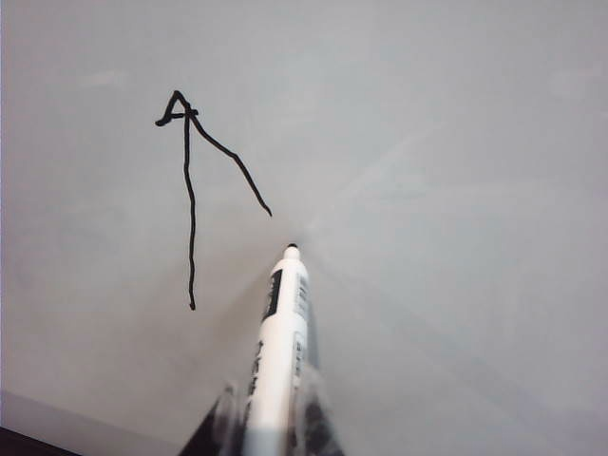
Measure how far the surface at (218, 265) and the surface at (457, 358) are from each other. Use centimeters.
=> 11.8 cm.
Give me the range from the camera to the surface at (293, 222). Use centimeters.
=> 18.6 cm.
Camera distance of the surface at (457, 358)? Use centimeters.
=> 18.8 cm.
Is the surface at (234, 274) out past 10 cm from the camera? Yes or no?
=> Yes.
